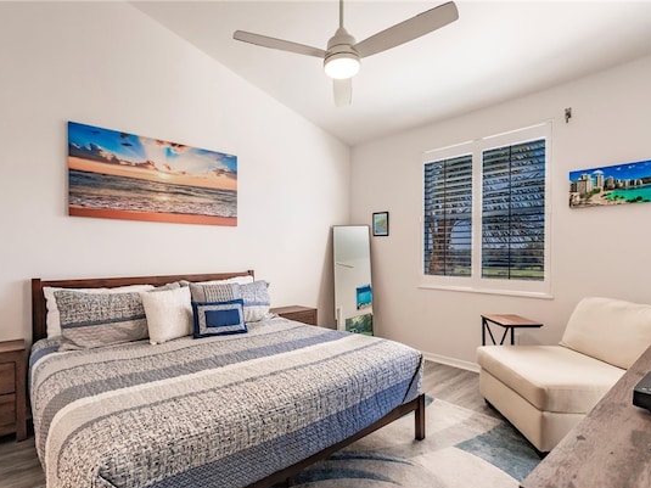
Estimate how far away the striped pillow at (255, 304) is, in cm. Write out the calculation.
Edges: (255, 280), (255, 322)
Physical span ≈ 37.0 cm
Apparent span = 322 - 280 = 42 px
Focal length ≈ 370 px
Distance = focal length * physical span / apparent span = 370 * 37.0 / 42 = 326.0 cm
